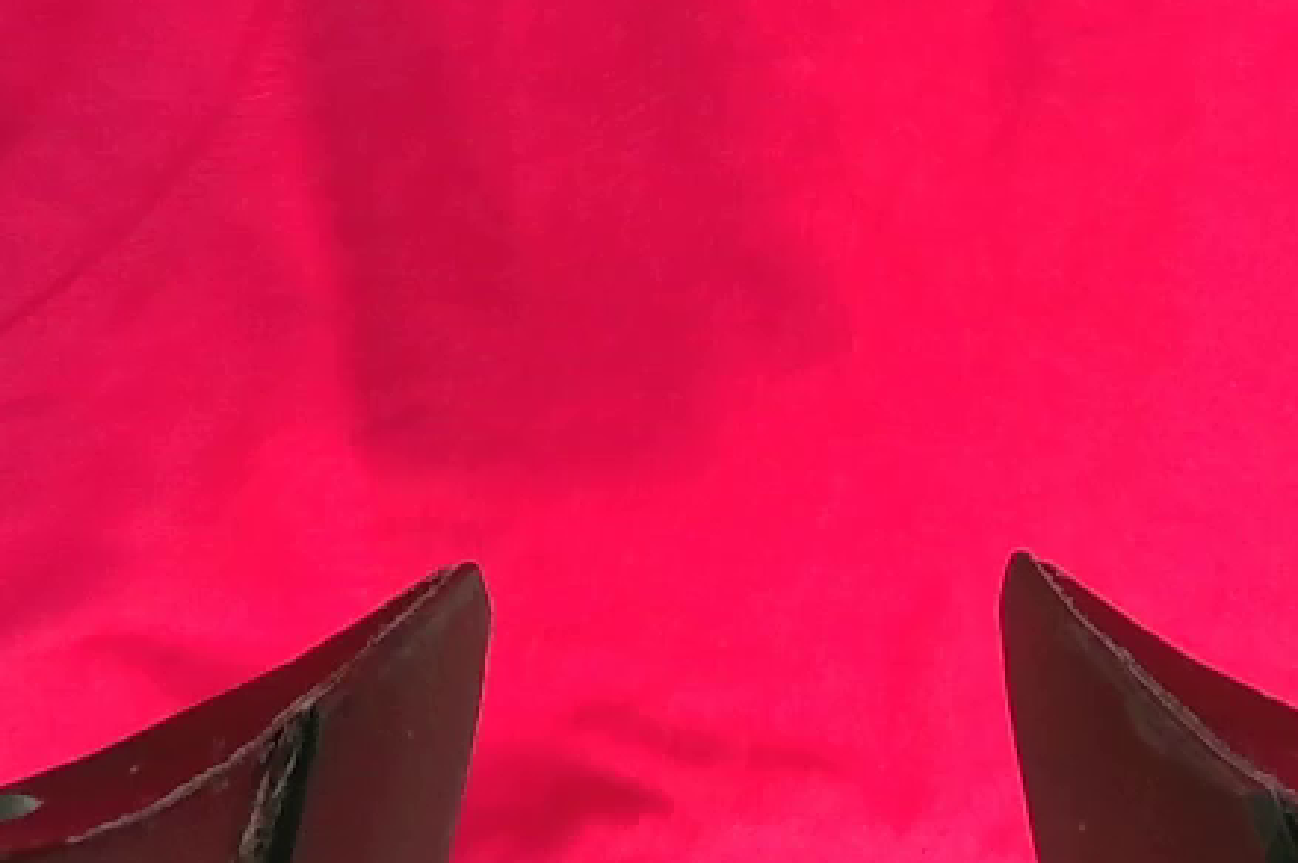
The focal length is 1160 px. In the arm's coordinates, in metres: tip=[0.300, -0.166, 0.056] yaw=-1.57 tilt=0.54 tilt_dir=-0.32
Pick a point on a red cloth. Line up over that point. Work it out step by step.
Red cloth: pixel (728, 193)
Where the gripper would land: (695, 484)
Error right in the picture ≈ 0.006 m
Error up in the picture ≈ 0.046 m
Picture right, in the arm's axes = (cos(yaw), sin(yaw)) = (cos(-1.57), sin(-1.57)) = (0.001, -1.000)
Picture up, in the arm's axes = (-sin(yaw), cos(yaw)) = (1.000, 0.001)
Move = error right * picture right + error up * picture up = 0.006 * (0.001, -1.000) + 0.046 * (1.000, 0.001) = (0.046, -0.006) m
Goal = tip + move = (0.300, -0.166) + (0.046, -0.006) = (0.346, -0.172) m
Distance to move = sqrt(0.046^2 + (-0.006)^2) = 0.046 m
Lined up to begin with (within 0.02 m)? 0.046 >= 0.02, so no
